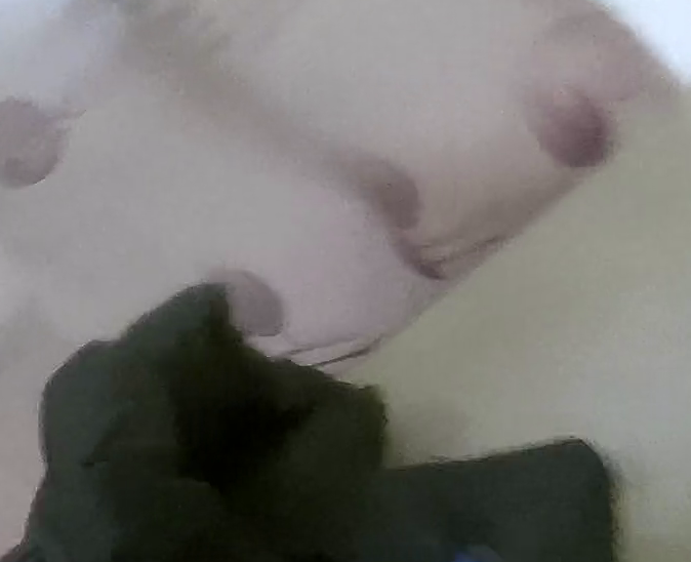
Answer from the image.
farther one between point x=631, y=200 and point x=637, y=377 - Point x=631, y=200
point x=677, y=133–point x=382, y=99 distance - 214mm
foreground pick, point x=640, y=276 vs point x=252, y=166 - Point x=640, y=276
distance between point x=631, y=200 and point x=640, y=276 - 93mm
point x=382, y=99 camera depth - 533mm
